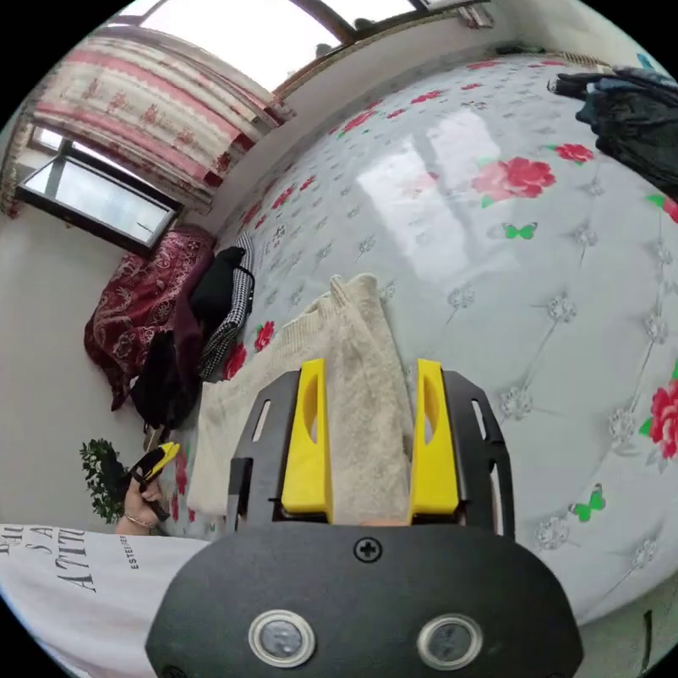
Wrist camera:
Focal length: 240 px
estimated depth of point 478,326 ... 24.4 cm.
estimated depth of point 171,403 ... 72.9 cm.
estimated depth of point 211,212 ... 146.8 cm.
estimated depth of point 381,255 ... 39.7 cm.
